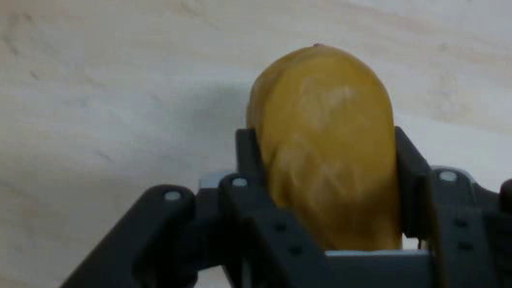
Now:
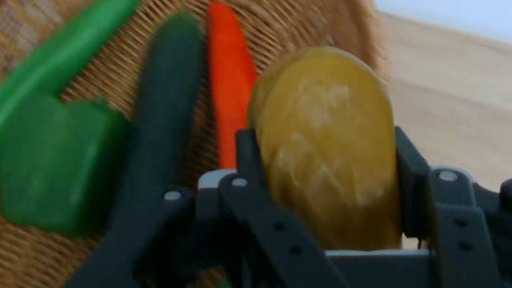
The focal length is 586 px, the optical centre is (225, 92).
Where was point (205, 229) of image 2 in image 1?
moved
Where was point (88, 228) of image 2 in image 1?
out of view
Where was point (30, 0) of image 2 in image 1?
out of view
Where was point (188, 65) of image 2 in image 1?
out of view
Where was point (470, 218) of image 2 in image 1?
on the gripper
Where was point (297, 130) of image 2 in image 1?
moved
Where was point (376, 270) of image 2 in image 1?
on the gripper
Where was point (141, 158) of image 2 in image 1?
out of view
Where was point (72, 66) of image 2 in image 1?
out of view
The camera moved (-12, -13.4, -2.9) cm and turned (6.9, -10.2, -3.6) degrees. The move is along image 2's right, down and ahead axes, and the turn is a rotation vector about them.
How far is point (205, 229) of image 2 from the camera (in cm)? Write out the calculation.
Match in image 1: it moved, so can't triangulate
Depth by eye ≈ 14.2 cm
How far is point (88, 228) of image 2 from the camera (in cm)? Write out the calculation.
Match in image 1: out of view, so can't triangulate
Depth by eye ≈ 33.7 cm
